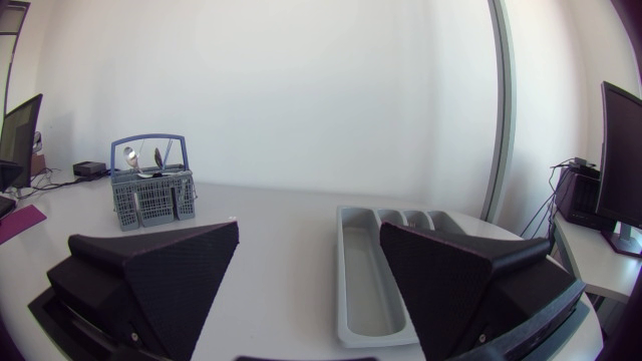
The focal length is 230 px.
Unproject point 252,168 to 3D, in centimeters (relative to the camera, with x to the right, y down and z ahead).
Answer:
(-21.9, -0.1, 82.1)

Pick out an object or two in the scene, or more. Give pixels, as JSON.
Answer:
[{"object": "blue hoop handle", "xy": [149, 135]}]

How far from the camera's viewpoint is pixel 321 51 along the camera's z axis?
0.72 metres

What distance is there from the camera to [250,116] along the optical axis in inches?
30.82

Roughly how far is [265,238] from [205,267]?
41.5 centimetres

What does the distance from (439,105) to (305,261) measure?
2.347ft

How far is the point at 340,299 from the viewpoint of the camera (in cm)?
25.2

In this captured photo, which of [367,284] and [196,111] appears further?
[196,111]

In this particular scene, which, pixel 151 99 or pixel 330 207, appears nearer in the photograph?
pixel 330 207

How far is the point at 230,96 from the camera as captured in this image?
771 mm

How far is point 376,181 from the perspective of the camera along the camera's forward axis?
80.2 cm

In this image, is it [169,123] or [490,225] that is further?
[169,123]

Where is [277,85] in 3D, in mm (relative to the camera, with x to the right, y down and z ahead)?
(-121, -292, 756)

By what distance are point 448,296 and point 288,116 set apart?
0.76 meters

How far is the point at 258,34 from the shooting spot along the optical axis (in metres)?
0.72

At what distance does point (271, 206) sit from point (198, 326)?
0.60m

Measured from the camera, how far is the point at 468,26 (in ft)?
2.10

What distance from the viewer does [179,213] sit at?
19.64 inches
